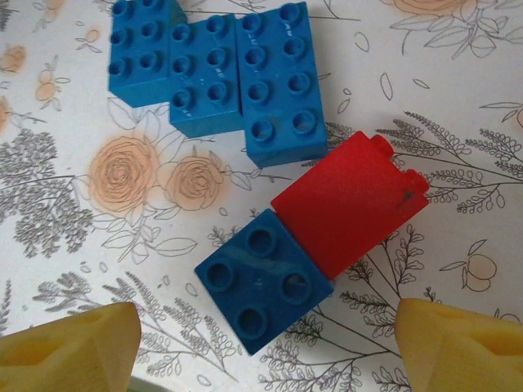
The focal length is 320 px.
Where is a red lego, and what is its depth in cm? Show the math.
Pixel: (355, 198)
Endpoints: (321, 160), (384, 239)
Size in the image = sqrt((384 - 321)^2 + (239 - 160)^2) = 101 px
Physical size: about 3.1 cm
Distance from the camera = focal length * physical size / size in the image = 320 * 3.1 / 101 = 9.8 cm
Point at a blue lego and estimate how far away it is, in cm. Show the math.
Pixel: (282, 109)
Endpoints: (241, 90), (317, 79)
Size in the image = sqrt((317 - 241)^2 + (90 - 79)^2) = 77 px
Physical size: about 3.1 cm
Distance from the camera = focal length * physical size / size in the image = 320 * 3.1 / 77 = 12.9 cm
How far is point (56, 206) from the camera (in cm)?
16.6
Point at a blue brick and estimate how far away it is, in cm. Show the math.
Pixel: (260, 278)
Endpoints: (228, 241), (293, 322)
Size in the image = sqrt((293 - 228)^2 + (322 - 241)^2) = 104 px
Physical size: about 3.0 cm
Distance from the camera = focal length * physical size / size in the image = 320 * 3.0 / 104 = 9.2 cm
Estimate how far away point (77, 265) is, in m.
0.156
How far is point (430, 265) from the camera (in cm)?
11.9
